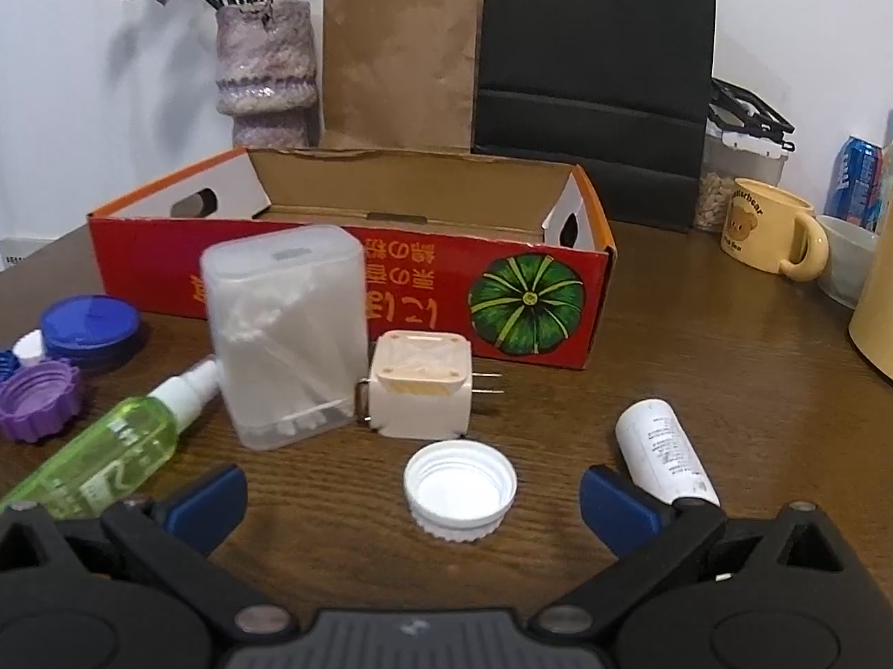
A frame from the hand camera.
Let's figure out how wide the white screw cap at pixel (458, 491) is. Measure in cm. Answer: 4.1cm
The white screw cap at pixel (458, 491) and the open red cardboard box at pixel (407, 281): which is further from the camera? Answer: The open red cardboard box
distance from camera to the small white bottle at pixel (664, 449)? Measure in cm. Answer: 18.1cm
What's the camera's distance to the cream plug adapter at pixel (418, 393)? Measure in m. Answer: 0.211m
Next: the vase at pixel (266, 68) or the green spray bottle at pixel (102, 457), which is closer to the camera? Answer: The green spray bottle
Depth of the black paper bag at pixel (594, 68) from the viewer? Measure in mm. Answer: 459mm
